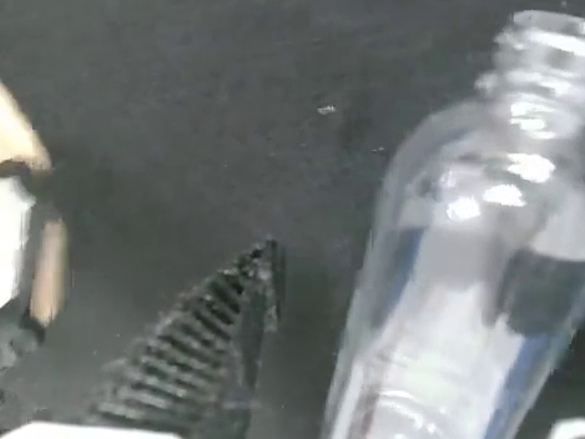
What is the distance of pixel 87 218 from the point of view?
0.17 m

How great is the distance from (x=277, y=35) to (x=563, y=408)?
0.419 feet

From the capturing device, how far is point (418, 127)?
125mm

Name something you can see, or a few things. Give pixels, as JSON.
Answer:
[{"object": "clear uncapped bottle", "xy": [482, 266]}]

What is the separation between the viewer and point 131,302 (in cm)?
18.2

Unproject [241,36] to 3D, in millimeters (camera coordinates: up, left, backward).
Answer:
(42, 12, -128)

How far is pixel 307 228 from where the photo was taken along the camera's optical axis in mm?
148

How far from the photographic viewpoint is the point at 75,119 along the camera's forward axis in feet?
0.50

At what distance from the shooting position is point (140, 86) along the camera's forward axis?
14.2 centimetres

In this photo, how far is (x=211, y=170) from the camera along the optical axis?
14.8 cm

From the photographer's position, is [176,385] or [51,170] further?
[51,170]

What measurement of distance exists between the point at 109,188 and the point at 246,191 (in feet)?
0.14

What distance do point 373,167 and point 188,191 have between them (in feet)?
0.17

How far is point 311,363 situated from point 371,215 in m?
0.06

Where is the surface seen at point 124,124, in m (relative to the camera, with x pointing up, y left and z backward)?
(0.025, 0.044, -0.149)

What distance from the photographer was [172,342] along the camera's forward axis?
0.398 ft

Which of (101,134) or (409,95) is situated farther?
(101,134)

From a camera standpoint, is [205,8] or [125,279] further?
[125,279]
